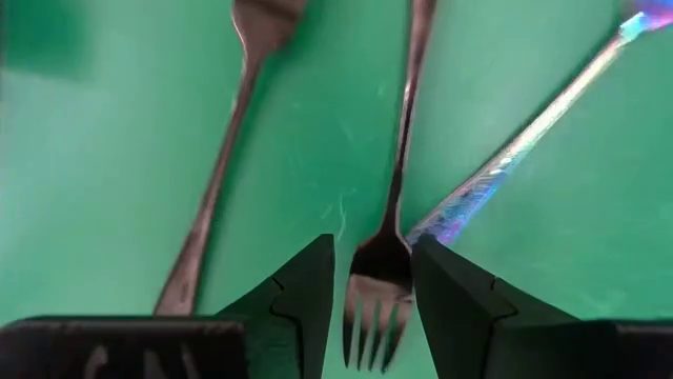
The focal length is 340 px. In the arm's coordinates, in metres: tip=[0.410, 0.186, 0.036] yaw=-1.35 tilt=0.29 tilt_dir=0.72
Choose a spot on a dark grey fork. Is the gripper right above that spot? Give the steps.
Dark grey fork: at (384, 268)
Spot straight below the gripper: (378, 227)
Gap right in the picture ≈ 0.002 m
Gap up in the picture ≈ -0.017 m
Picture right, in the arm's axes = (cos(yaw), sin(yaw)) = (cos(-1.35), sin(-1.35)) = (0.219, -0.976)
Picture up, in the arm's axes = (-sin(yaw), cos(yaw)) = (0.976, 0.219)
Move = gap right × picture right + gap up × picture up = 0.002 × (0.219, -0.976) + (-0.017) × (0.976, 0.219) = (-0.016, -0.006) m
Goal = tip + move = (0.410, 0.186) + (-0.016, -0.006) = (0.394, 0.180) m
Length of the move = √((-0.016)² + (-0.006)²) = 0.017 m
Lined up (within 0.02 m)? 0.017 < 0.02, so yes
